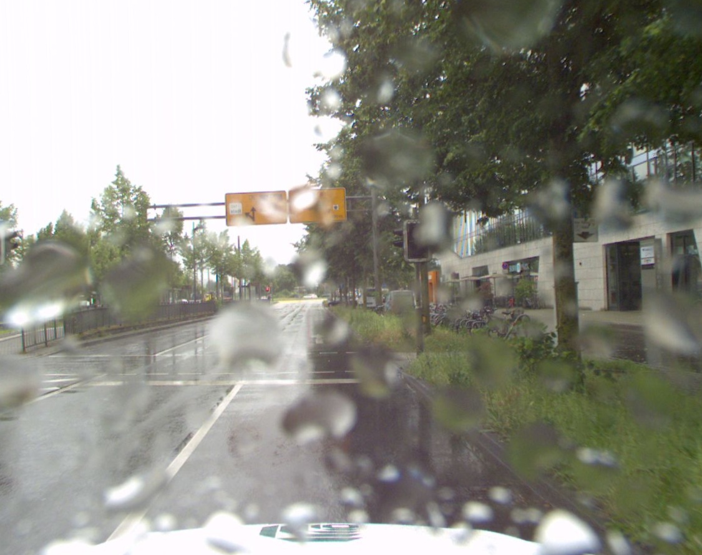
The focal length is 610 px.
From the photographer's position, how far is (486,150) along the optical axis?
9208 millimetres

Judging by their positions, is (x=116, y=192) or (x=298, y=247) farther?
(x=298, y=247)

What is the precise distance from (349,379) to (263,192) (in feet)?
73.9

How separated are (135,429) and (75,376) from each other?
17.1 feet

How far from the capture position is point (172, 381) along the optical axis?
10.6 metres

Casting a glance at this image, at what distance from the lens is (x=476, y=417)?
678cm

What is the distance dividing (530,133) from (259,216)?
24919mm

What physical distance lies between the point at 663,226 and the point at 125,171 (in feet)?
81.2

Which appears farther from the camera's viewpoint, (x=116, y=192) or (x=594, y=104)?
(x=116, y=192)

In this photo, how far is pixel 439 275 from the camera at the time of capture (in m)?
80.1

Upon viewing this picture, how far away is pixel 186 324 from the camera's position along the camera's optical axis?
3322 centimetres

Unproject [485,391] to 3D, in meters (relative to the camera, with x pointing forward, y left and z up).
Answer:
(6.91, -1.46, -1.27)

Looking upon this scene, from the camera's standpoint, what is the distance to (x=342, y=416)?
105 feet

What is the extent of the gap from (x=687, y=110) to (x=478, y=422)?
401 centimetres

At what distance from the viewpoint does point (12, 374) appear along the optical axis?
11.7 metres

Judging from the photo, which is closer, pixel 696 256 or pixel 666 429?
pixel 666 429

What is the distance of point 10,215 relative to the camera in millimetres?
36182

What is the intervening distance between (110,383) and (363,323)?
13.6m

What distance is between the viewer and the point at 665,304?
2838 centimetres

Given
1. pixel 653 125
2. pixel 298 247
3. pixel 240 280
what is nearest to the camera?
pixel 653 125

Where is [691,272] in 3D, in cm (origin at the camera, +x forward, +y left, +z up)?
(2859, -1502, 17)

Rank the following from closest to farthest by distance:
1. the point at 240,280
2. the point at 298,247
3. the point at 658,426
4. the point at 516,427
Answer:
the point at 658,426
the point at 516,427
the point at 298,247
the point at 240,280

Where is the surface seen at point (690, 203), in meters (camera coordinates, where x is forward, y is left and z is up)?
(27.20, -14.20, 3.07)
